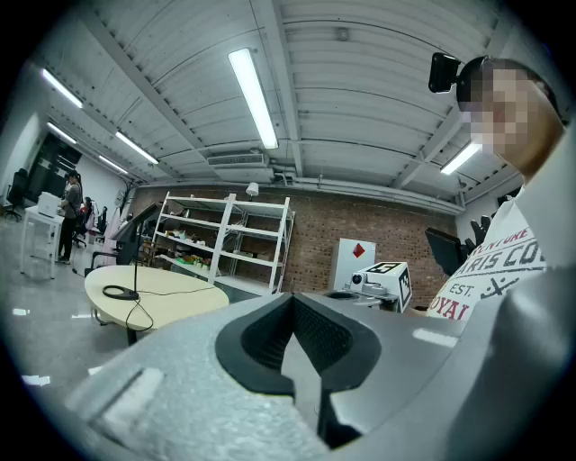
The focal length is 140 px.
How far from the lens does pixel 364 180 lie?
7.841 feet

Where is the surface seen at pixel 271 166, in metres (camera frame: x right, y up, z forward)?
(-0.323, 1.113, 2.335)

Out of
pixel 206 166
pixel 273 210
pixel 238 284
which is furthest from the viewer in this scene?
pixel 206 166

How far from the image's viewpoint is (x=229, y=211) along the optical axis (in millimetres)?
2086

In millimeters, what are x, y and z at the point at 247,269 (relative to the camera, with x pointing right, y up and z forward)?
(-783, -790, 2406)

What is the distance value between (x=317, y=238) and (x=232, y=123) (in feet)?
7.615

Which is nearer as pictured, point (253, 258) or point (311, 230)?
point (253, 258)

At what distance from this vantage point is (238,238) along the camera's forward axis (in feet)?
8.189

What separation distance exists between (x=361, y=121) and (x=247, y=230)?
82.50 inches

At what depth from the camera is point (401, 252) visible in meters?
2.035

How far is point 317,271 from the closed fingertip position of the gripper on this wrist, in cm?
226.6

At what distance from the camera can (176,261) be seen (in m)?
2.016

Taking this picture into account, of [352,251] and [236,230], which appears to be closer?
[352,251]

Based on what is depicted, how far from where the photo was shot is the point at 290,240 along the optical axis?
2410mm

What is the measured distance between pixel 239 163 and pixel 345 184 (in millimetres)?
1863

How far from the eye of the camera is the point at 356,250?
1644 mm

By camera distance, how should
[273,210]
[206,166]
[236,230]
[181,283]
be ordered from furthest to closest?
1. [206,166]
2. [236,230]
3. [273,210]
4. [181,283]

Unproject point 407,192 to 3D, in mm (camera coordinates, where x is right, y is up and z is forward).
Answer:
(2073, 616, 1906)

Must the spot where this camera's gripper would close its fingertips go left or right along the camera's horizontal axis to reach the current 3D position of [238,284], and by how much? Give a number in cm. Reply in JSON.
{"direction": "left", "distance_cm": 74.5}

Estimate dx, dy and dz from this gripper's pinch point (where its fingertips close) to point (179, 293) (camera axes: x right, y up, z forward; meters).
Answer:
(-0.761, -0.406, 0.619)

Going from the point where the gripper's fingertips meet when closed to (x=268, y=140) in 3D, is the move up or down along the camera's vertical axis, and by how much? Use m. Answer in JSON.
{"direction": "up", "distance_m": 1.125}

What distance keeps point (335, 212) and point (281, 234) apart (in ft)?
3.919

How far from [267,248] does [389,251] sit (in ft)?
7.187

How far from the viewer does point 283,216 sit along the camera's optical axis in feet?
6.121

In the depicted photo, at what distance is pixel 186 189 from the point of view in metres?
3.248

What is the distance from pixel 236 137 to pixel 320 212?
1988mm

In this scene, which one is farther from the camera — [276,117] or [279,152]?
[279,152]
